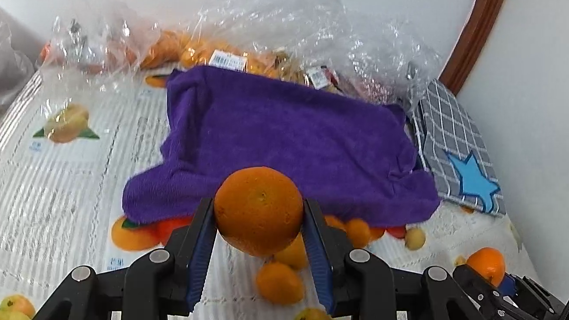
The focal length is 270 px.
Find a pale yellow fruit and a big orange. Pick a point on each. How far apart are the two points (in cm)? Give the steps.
Pale yellow fruit: at (65, 126), depth ≈ 25.8 cm
Big orange: at (259, 209), depth ≈ 10.4 cm
Offset in the image plane ≈ 23.2 cm
Depth offset = 25.8 - 10.4 = 15.4 cm
Distance = √(offset in the image plane² + depth offset²) = √(23.2² + 15.4²) = 27.8 cm
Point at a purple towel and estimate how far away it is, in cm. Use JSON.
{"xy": [349, 156], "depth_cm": 35.6}
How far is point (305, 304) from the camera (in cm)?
19.7
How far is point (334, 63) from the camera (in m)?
0.457
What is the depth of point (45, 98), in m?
0.248
